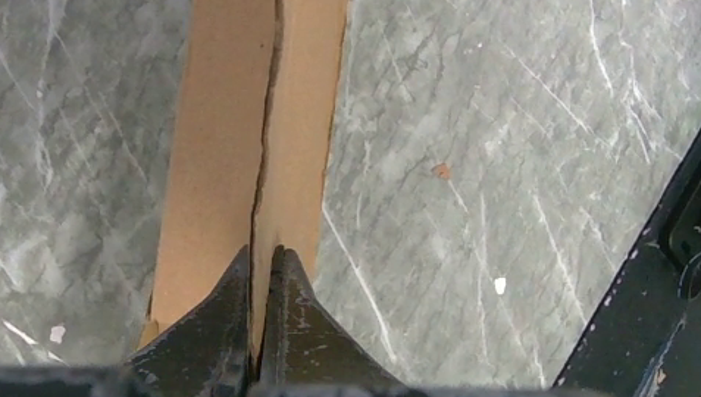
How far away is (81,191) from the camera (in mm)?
273

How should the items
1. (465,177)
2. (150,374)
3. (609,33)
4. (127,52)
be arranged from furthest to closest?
(609,33) > (465,177) > (127,52) > (150,374)

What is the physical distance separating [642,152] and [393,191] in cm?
19.6

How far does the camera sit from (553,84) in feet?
1.316

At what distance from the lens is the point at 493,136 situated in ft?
1.246

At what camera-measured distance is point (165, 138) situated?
29.1 cm

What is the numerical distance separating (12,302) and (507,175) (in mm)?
274

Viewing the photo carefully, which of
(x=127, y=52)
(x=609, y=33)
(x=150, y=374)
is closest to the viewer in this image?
(x=150, y=374)

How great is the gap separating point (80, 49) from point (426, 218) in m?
0.200

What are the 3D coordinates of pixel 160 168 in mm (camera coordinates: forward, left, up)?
(290, 89, 14)

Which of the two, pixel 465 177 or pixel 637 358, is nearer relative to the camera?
pixel 465 177

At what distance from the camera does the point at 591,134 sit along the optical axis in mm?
416

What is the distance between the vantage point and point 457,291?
36.9 cm

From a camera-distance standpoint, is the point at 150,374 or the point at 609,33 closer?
the point at 150,374

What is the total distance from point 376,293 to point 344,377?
0.269 m

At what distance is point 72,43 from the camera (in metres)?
0.271

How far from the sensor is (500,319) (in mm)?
383

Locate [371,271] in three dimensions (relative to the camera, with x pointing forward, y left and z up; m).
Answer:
(0.343, -0.010, -0.039)

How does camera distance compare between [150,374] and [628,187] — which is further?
[628,187]

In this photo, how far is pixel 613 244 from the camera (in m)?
0.426

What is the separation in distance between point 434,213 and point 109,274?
177 mm

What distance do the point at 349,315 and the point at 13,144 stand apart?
7.20 inches

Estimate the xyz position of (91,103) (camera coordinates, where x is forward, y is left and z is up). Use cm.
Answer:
(27.5, 11.6, 4.3)
